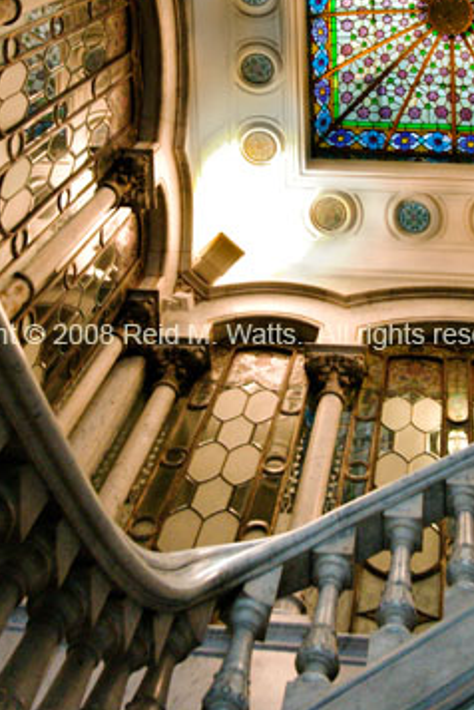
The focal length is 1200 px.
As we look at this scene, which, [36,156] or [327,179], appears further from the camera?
[327,179]

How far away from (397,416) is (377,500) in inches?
256

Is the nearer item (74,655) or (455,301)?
(74,655)

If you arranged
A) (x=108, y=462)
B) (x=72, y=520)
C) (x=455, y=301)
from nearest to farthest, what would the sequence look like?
(x=72, y=520) → (x=108, y=462) → (x=455, y=301)

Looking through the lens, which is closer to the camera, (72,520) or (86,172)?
(72,520)

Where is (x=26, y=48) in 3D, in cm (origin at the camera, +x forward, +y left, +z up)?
(868, 153, 223)

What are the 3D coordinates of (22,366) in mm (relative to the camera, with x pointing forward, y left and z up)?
(2846, 509, -28)

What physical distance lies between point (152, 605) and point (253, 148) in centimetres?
1017

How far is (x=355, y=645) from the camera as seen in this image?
607cm

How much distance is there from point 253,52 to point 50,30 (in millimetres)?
4307

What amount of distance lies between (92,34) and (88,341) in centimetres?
269

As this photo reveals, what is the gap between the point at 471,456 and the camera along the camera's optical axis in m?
4.55

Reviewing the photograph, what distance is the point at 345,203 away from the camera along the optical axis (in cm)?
1325

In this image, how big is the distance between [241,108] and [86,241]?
363 cm

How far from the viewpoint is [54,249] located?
9703 mm

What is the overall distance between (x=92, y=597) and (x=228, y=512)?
6.36 m

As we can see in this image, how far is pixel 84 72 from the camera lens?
33.7 feet

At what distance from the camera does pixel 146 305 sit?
11.6 metres

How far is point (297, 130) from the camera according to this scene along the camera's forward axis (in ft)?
43.7

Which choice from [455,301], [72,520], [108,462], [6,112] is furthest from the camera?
[455,301]

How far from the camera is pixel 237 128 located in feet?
43.4

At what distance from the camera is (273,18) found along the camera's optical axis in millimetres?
13113

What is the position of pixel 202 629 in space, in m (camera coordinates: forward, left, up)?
(3.95, 0.11, -0.90)
